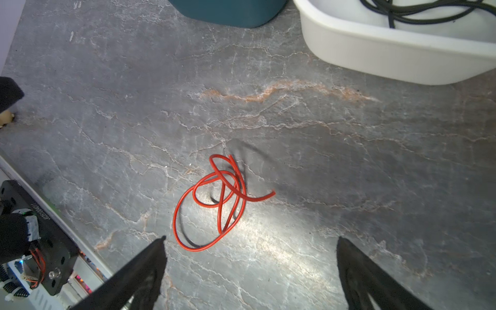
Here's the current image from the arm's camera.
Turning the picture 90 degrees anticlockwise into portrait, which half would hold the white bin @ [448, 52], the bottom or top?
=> top
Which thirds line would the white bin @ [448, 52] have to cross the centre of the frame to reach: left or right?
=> left
